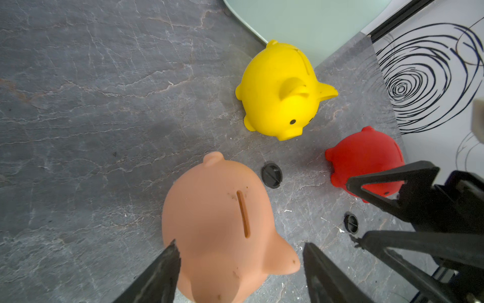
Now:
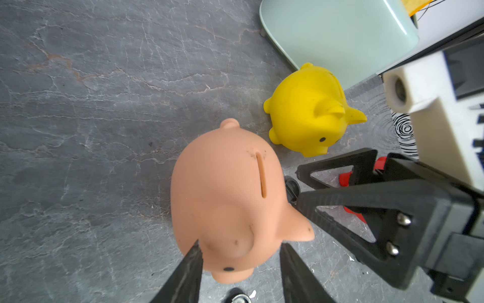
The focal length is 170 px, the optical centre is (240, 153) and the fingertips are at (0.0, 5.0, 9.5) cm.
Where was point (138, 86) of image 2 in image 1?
[93, 96]
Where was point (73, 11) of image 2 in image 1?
[6, 27]
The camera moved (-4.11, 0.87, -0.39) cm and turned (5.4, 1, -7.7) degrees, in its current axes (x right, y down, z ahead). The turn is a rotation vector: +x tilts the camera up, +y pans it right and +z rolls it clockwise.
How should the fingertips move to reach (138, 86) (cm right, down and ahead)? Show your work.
Match in image 1: (93, 96)
Lens distortion: small
With the camera's turn undone = (93, 96) rotated by (-5.4, -1, 7.7) degrees = (100, 94)
Disparity in x = 100 − 138 = -38 px
Pixels from centre = 100 − 240 = -140 px
Depth = (focal length × move right − pixels from centre × move ahead) ÷ disparity = (170 × (-4.11) − (-140) × (-0.39)) ÷ (-38) = (-698.7 − 54.6) ÷ (-38) = -753.3 ÷ (-38) = 19.8 cm
Right of the camera ≈ -11.9 cm
Down from the camera ≈ -7.3 cm
From the fingertips = (right, down, depth) − fingertips = (-11.9, -7.3, 19.8) − (0.0, 5.0, 9.5) = (-11.9, -12.3, 10.3) cm
Between the fingers? no
